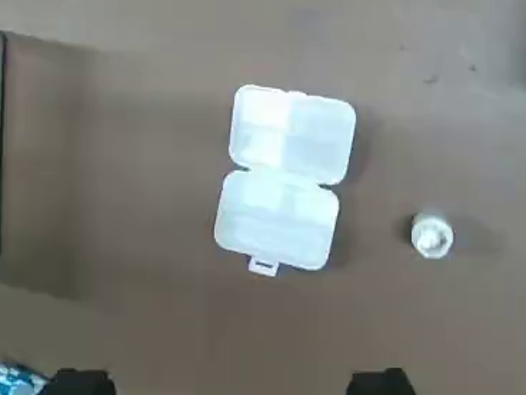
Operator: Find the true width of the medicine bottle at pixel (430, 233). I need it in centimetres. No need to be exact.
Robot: 4 cm
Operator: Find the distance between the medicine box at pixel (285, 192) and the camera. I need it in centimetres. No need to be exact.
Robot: 51 cm
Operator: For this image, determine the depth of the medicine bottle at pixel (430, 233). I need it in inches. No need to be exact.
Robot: 18 in
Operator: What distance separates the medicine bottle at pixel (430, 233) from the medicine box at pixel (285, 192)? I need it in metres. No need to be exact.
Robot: 0.13 m
